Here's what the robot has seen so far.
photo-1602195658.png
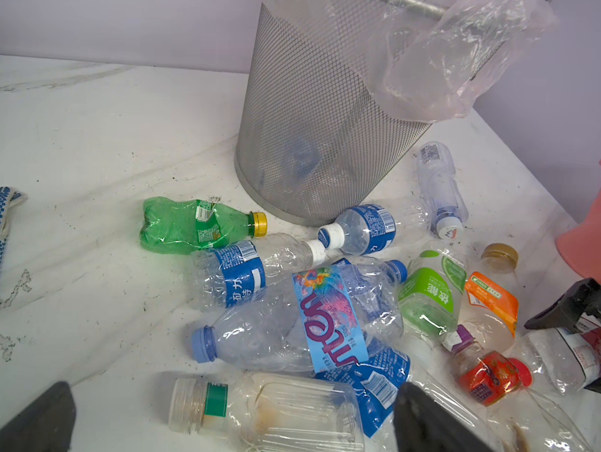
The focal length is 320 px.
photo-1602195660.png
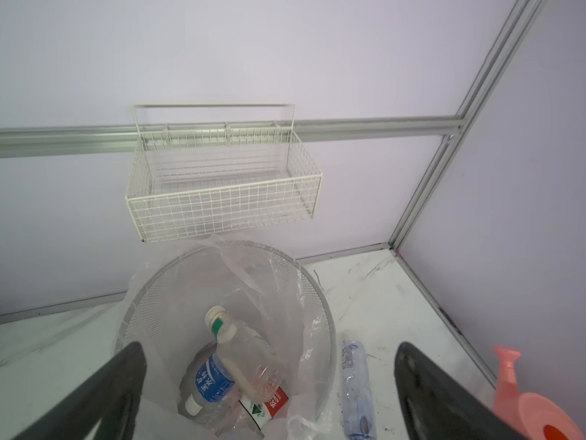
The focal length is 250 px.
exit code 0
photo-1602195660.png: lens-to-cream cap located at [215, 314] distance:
44 cm
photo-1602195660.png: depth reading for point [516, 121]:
54 cm
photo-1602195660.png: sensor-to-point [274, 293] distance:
42 cm
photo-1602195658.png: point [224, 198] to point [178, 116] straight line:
17 cm
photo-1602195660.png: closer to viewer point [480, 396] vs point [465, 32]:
point [465, 32]
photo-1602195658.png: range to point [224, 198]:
45 cm
